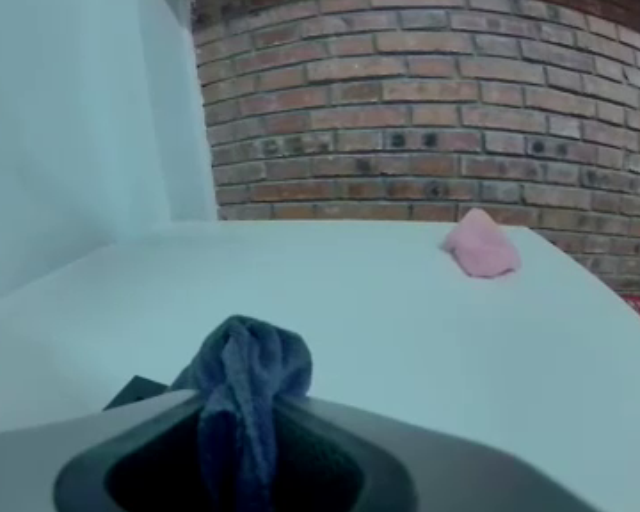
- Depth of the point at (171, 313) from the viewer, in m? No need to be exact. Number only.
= 0.23
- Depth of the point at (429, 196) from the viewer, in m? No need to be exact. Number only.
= 0.69
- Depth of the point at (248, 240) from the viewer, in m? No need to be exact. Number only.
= 0.43
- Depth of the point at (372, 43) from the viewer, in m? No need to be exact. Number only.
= 0.57
